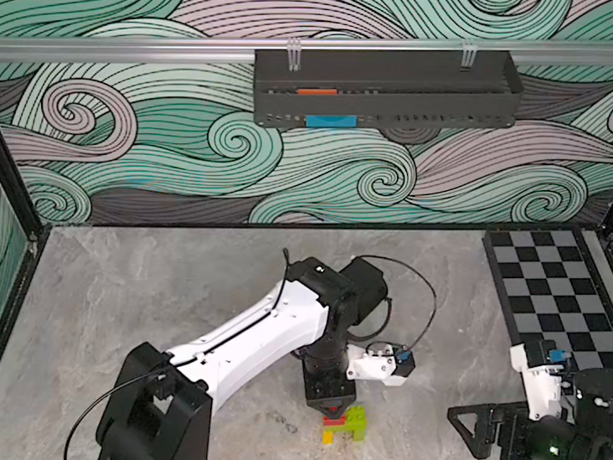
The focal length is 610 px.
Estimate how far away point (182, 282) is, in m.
1.148
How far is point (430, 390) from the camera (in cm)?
99.9
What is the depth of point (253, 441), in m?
0.940
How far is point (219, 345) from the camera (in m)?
0.570
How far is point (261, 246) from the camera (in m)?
1.209
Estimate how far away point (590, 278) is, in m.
1.097
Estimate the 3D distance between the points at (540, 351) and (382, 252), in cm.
51.9
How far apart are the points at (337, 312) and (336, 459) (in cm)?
35.0
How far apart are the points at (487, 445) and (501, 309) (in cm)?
43.6
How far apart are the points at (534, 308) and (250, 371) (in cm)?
64.9
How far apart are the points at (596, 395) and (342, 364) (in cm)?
29.5
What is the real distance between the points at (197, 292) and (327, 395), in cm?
44.8
